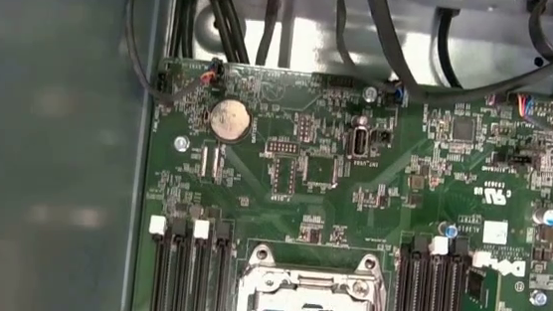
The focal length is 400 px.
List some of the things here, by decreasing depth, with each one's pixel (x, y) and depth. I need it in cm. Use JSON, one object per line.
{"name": "black cable", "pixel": [447, 15], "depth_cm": 22.0}
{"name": "blue capacitor", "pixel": [452, 232], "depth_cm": 20.1}

